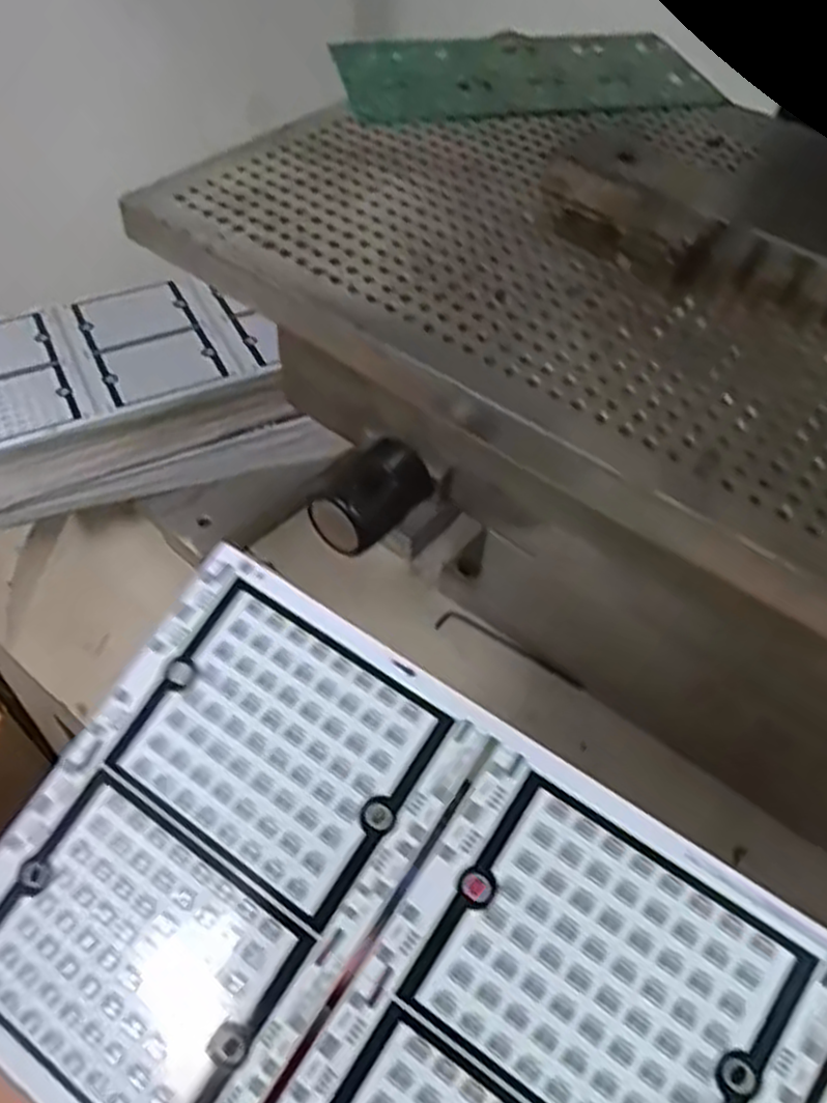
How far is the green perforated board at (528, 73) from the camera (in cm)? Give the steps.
Endpoints: (344, 83), (692, 66)
Actual size: about 21.4 cm
Apparent size = sqrt((692 - 344)^2 + (83 - 66)^2) = 348 px
Focal length: about 800 px
Distance = focal length * actual size / apparent size = 800 * 21.4 / 348 = 49.2 cm
